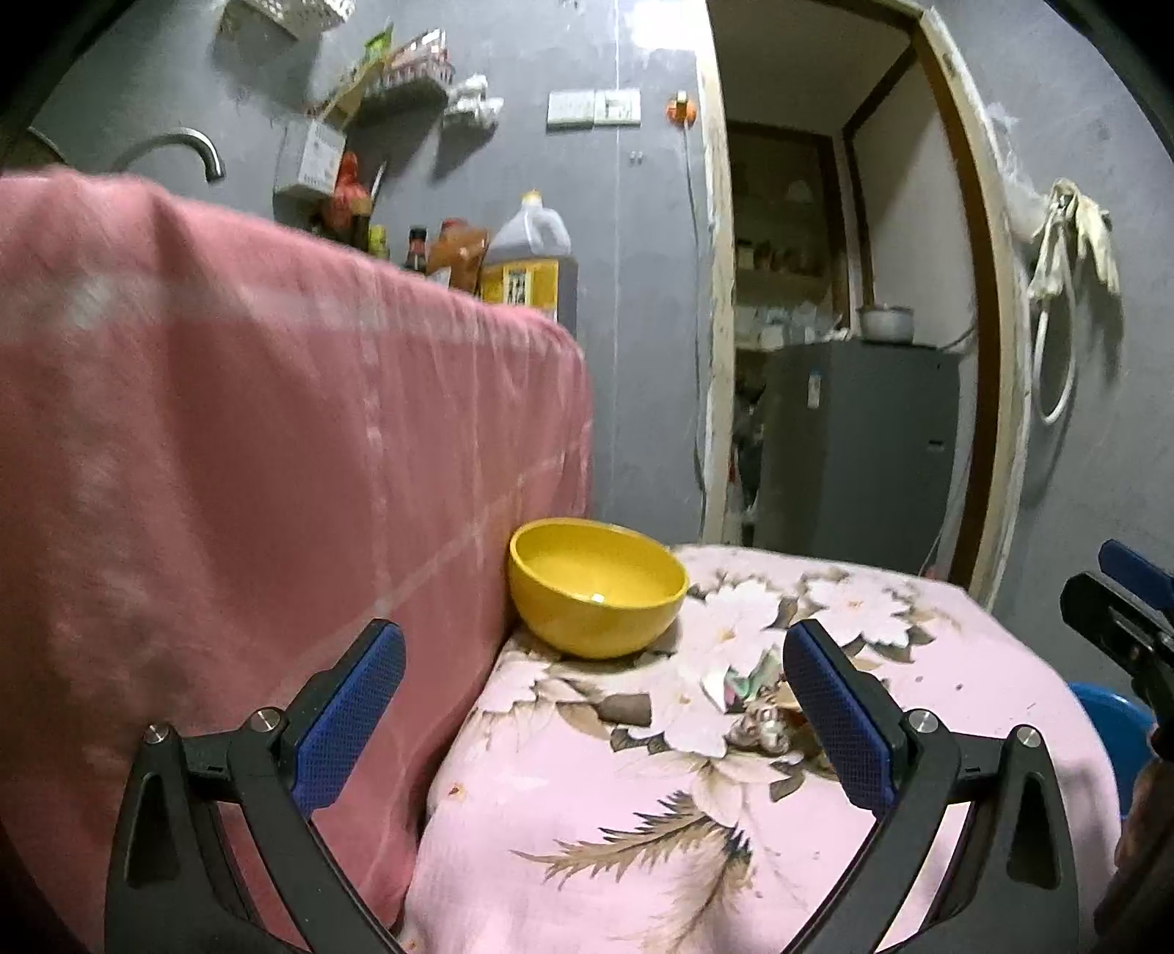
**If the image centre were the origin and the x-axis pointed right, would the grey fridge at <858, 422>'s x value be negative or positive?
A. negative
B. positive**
B

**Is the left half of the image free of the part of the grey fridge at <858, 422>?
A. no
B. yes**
B

